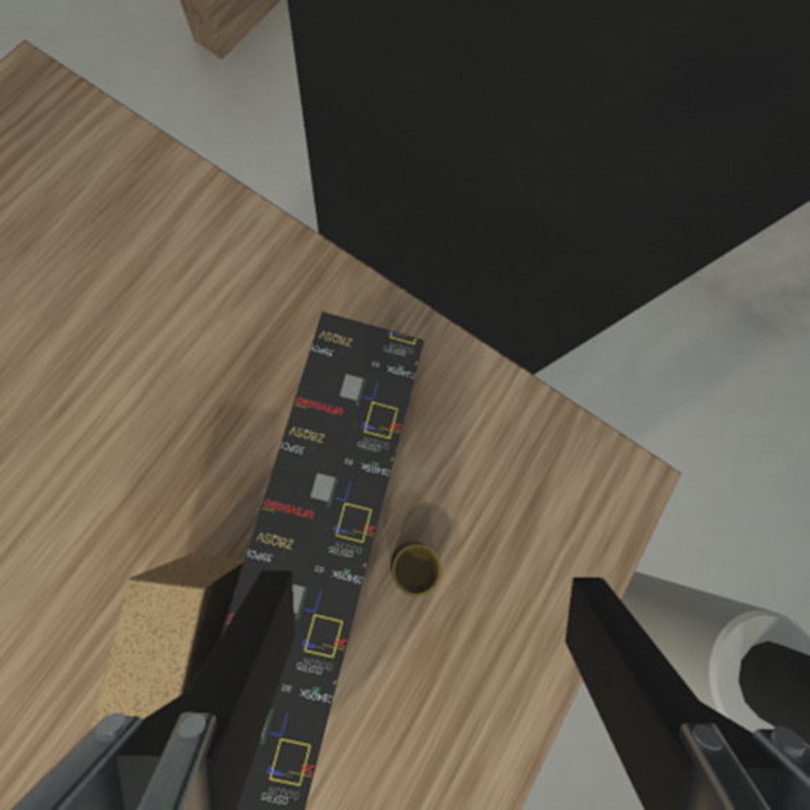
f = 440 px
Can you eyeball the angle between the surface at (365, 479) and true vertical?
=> 90 deg
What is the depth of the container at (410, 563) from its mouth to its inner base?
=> 2 centimeters
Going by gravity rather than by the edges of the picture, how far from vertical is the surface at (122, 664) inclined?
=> 90 deg
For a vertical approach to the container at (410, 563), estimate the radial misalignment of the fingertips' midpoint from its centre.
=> 2 centimeters
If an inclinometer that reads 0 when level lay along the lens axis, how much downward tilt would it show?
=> 77 deg
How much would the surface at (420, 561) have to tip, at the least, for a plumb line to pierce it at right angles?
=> 0 deg
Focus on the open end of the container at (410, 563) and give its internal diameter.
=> 3 centimeters
